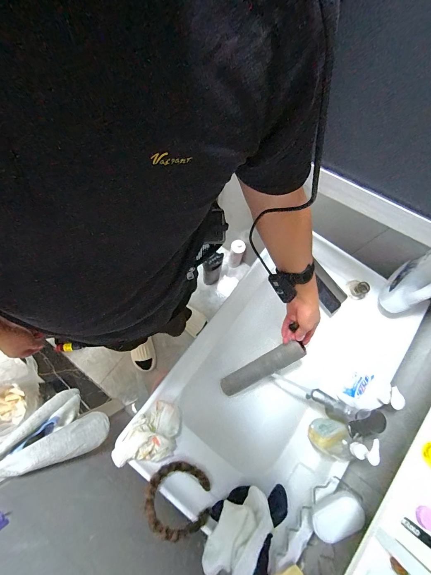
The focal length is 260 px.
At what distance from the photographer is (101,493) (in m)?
0.728

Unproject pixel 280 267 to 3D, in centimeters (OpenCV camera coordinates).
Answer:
(13.5, -4.2, 54.7)

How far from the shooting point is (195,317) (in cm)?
145.3

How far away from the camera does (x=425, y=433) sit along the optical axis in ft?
1.281

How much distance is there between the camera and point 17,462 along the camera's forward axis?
567 mm

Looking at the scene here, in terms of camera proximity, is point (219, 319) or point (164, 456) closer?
point (164, 456)

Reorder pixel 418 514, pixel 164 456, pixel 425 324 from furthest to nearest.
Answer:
pixel 425 324
pixel 164 456
pixel 418 514

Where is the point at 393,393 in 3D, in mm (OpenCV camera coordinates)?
(380, 226, 561)

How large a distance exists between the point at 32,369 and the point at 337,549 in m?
1.364

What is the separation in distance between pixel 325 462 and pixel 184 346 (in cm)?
90.8

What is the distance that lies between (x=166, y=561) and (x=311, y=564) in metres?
0.371

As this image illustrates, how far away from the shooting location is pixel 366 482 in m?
0.553

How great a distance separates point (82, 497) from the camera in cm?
67.2

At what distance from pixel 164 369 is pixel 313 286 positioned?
3.456 feet

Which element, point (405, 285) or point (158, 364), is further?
point (158, 364)

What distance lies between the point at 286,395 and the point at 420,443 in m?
0.420

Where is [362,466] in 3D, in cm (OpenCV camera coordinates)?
(33.4, 40.8, 60.0)

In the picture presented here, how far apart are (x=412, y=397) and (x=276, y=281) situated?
0.424m

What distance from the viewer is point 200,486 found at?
645 mm

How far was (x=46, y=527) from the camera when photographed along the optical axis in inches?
20.91

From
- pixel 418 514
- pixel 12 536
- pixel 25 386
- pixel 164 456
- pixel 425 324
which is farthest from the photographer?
pixel 25 386

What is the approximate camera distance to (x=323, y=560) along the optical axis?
1.690 ft

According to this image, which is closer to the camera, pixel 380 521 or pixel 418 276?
pixel 380 521
